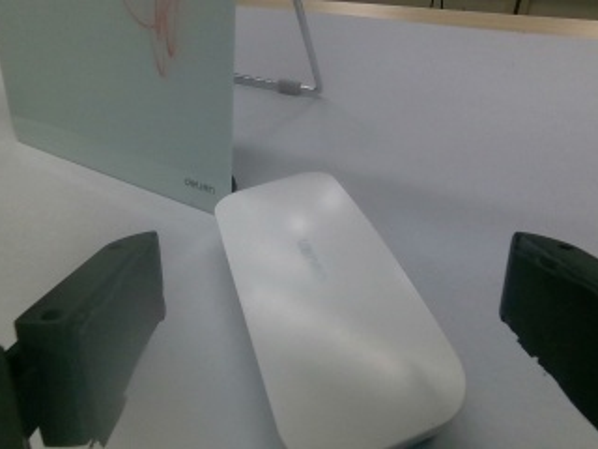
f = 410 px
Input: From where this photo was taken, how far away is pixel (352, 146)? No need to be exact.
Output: about 26 cm
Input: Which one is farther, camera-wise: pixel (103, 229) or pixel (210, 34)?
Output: pixel (103, 229)
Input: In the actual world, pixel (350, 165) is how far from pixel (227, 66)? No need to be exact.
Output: about 10 cm
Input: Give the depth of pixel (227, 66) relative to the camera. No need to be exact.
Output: about 19 cm
